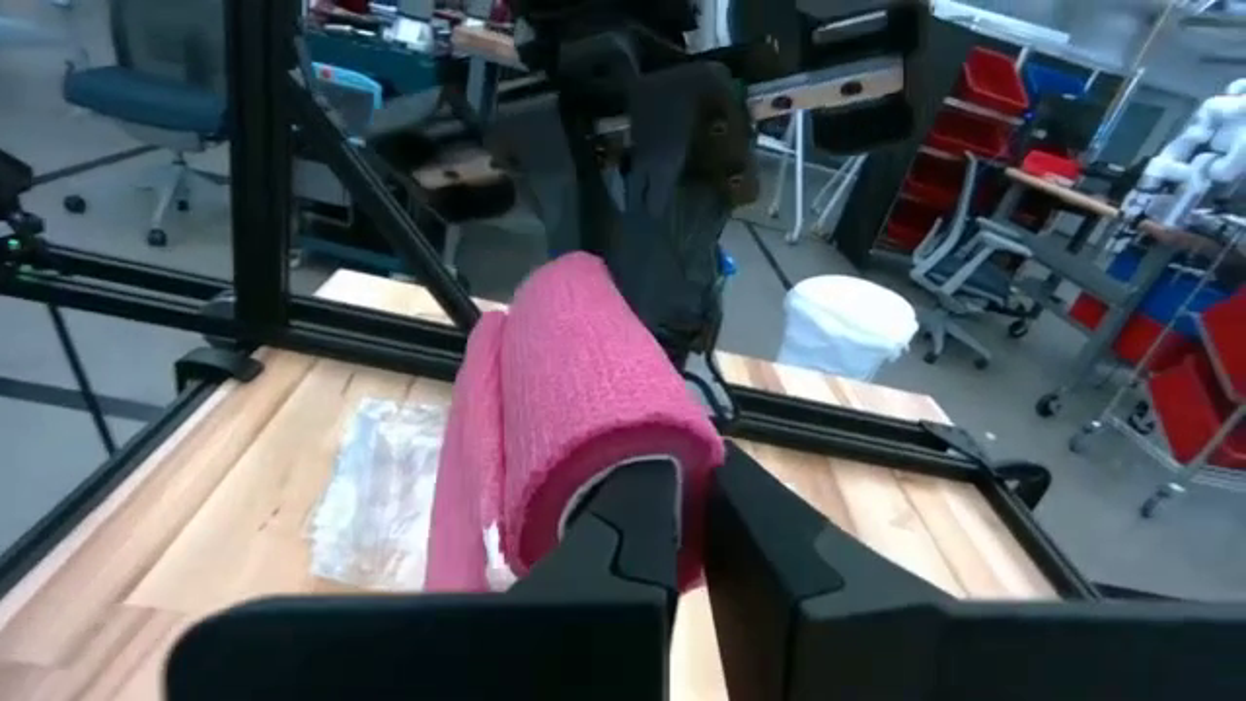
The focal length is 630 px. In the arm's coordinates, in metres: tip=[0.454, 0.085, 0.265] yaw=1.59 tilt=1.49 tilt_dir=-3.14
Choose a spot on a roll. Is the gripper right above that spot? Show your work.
Roll: at (586, 392)
Where the gripper would land: below the picture
Offset right in the picture ~ -0.020 m
Offset up in the picture ~ -0.005 m (as if seen from straight overhead; perspective puts the point's pixel above the landing spot)
Picture right, in the arm's axes = (cos(yaw), sin(yaw)) = (cos(1.59), sin(1.59)) = (-0.019, 1.000)
Picture up, in the arm's axes = (-sin(yaw), cos(yaw)) = (-1.000, -0.019)
Move = offset right * picture right + offset up * picture up = -0.020 * (-0.019, 1.000) + (-0.005) * (-1.000, -0.019) = (0.005, -0.020) m
Target = tip + move = (0.454, 0.085) + (0.005, -0.020) = (0.459, 0.065) m
Distance to move = sqrt(0.005**2 + (-0.020)**2) = 0.021 m
Lined up (within 0.02 m)? 0.021 >= 0.02, so no
